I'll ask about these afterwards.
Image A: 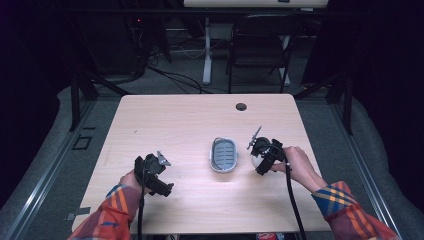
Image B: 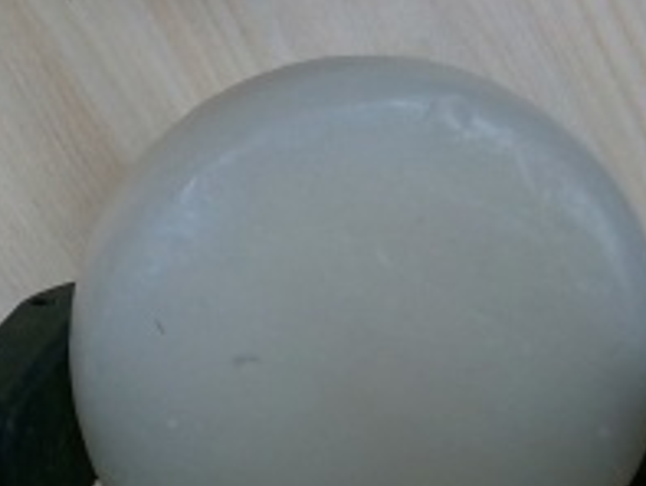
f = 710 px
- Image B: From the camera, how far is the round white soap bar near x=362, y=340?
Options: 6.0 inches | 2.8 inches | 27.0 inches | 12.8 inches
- 2.8 inches
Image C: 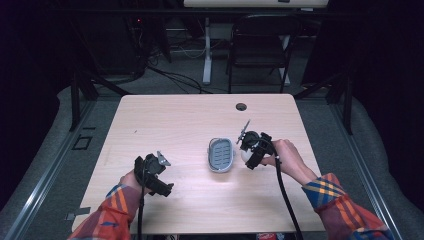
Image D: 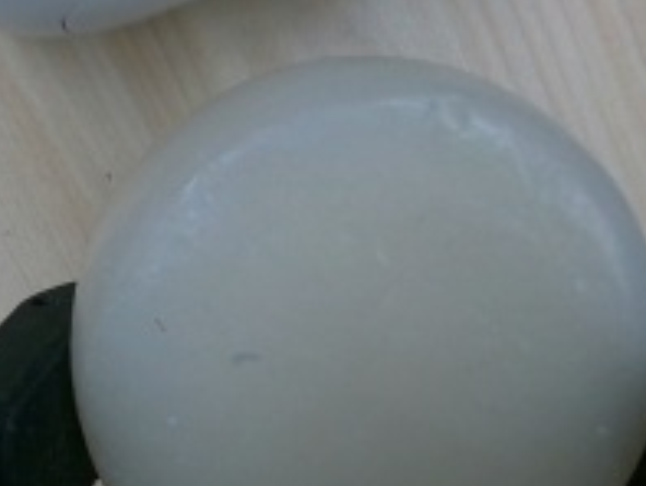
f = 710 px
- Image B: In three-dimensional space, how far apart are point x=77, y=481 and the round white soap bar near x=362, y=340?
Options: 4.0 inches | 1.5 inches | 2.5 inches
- 1.5 inches
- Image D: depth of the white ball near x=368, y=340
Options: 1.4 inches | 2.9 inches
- 2.9 inches
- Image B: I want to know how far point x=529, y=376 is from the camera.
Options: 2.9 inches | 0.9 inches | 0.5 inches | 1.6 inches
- 2.9 inches
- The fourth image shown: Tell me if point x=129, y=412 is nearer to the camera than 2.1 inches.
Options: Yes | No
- No
